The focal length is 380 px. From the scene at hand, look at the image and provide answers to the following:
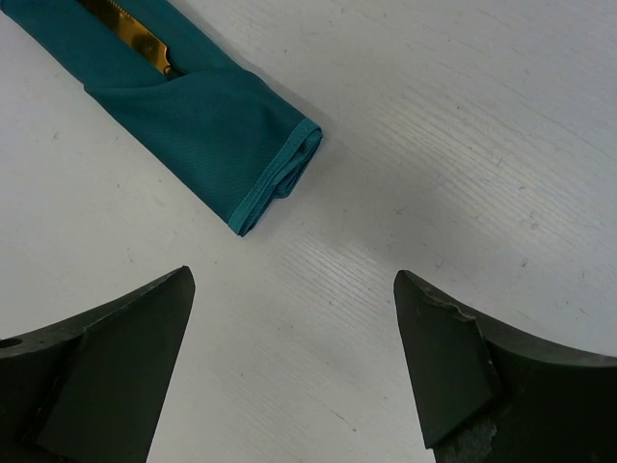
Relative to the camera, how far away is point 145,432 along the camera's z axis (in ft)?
0.352

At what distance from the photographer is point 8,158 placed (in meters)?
0.309

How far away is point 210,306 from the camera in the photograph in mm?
281

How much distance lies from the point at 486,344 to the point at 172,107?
22.8 cm

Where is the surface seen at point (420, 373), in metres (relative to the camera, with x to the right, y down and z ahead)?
(0.035, 0.043, 0.118)

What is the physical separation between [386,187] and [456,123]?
0.053 meters

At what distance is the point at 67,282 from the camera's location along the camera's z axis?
316 mm

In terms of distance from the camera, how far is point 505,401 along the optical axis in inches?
2.65

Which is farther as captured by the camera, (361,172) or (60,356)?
(361,172)

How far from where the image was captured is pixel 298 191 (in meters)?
0.247

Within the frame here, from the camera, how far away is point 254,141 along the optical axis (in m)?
0.228

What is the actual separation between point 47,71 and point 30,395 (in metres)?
0.308

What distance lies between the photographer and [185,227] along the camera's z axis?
275mm

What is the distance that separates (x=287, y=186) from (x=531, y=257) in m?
0.152

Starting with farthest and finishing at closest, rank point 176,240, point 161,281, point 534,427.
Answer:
1. point 176,240
2. point 161,281
3. point 534,427

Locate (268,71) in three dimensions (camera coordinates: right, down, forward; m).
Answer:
(-0.026, -0.105, 0.239)

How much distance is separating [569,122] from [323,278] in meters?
0.166

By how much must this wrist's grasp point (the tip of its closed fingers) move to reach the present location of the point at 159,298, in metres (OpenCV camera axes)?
(-0.040, 0.002, -0.033)

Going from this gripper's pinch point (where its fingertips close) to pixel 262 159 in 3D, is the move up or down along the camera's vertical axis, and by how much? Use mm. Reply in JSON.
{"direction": "up", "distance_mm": 64}

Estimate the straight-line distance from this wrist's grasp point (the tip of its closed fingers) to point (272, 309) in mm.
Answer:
124

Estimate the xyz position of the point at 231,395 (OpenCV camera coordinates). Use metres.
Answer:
(-0.059, 0.122, 0.289)

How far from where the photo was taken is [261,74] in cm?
24.0

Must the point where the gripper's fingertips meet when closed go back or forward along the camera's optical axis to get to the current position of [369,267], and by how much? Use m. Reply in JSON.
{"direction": "forward", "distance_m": 0.094}

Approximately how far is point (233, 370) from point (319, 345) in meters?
0.073

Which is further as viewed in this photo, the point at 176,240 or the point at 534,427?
the point at 176,240

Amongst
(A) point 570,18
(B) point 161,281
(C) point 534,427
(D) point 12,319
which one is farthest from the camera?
(D) point 12,319

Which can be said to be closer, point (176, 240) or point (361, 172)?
point (361, 172)
